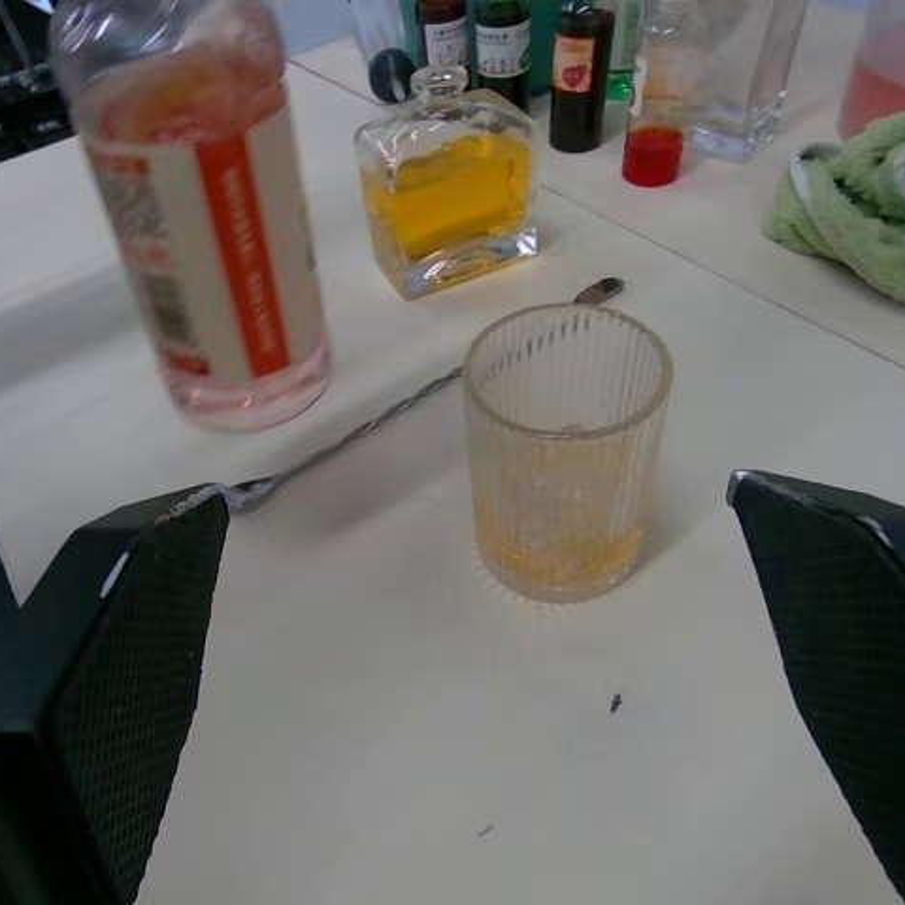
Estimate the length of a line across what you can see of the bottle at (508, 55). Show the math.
Actual size ≈ 3.8 cm
Opposite edges: (477, 55), (528, 55)
Size in pixels = 528 − 477 = 51 px
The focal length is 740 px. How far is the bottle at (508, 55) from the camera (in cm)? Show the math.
Distance = focal length × actual size ÷ size in pixels = 740 × 3.8 ÷ 51 = 55.1 cm
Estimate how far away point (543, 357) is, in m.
0.274
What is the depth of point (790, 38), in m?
0.482
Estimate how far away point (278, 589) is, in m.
0.306
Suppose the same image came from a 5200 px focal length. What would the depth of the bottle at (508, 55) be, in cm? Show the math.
Distance = focal length × actual size ÷ size in pixels = 5200 × 3.8 ÷ 51 = 387.5 cm
